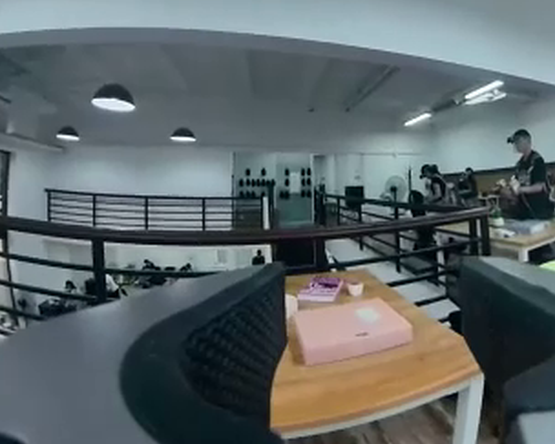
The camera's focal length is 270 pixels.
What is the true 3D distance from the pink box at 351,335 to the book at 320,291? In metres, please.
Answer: 0.448 metres.
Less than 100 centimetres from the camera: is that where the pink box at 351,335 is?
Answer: Yes.
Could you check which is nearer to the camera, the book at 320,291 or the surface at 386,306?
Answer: The surface at 386,306.
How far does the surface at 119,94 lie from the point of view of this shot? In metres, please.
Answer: 2.945 metres.
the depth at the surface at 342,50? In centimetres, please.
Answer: 152.4 centimetres.
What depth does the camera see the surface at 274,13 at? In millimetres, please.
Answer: 1410 millimetres.
